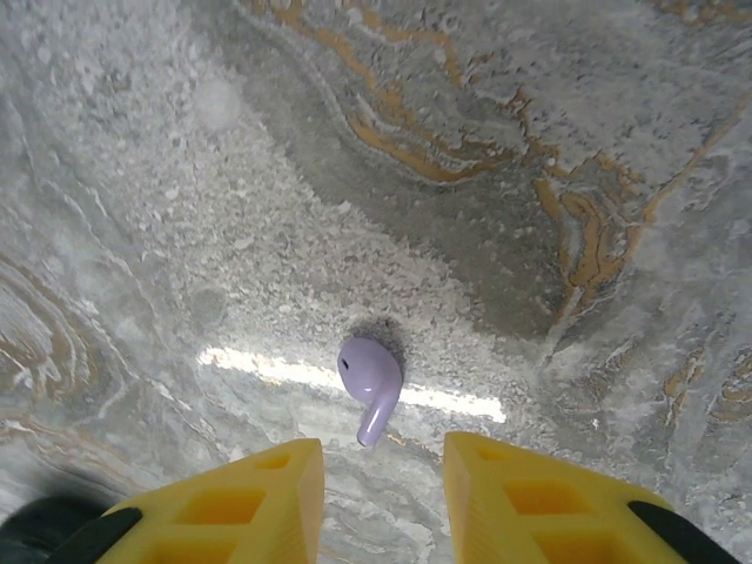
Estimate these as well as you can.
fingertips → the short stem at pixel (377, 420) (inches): 1
